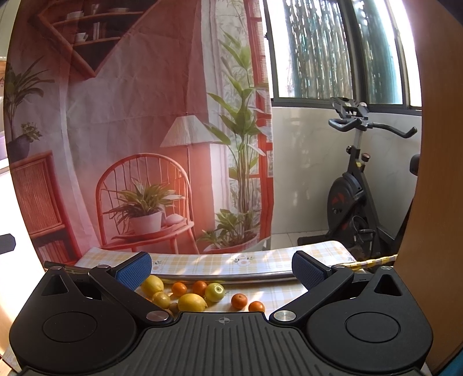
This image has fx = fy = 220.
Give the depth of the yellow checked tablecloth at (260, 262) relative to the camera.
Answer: 0.620 m
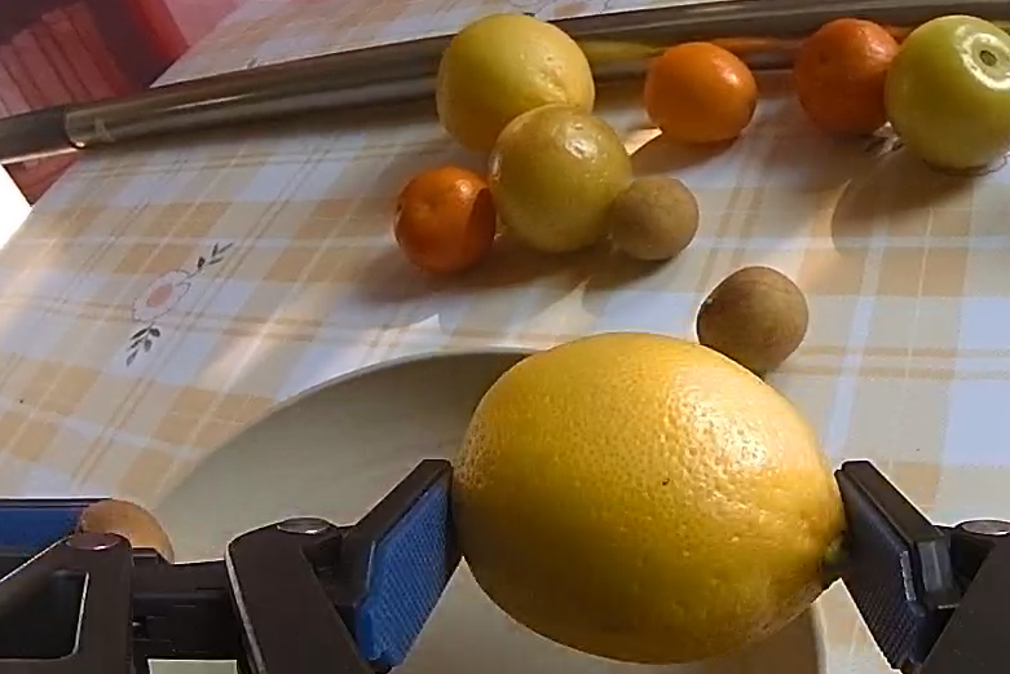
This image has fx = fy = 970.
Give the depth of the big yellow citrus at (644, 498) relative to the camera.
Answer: 0.117 m
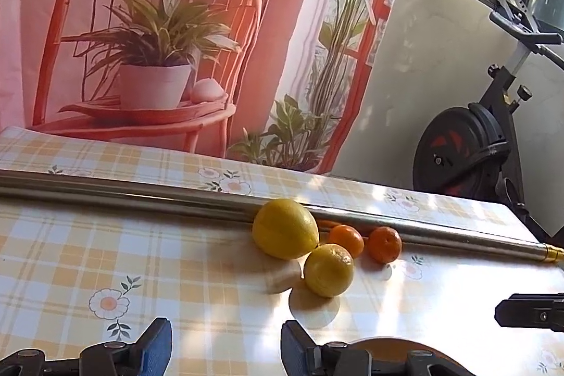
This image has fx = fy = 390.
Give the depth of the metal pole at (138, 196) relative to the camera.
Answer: 0.372 m
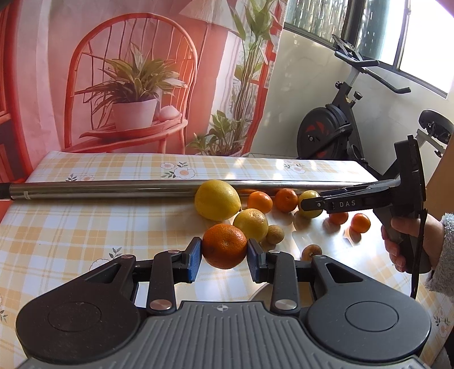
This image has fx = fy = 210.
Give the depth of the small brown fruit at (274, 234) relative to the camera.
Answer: 0.271 m
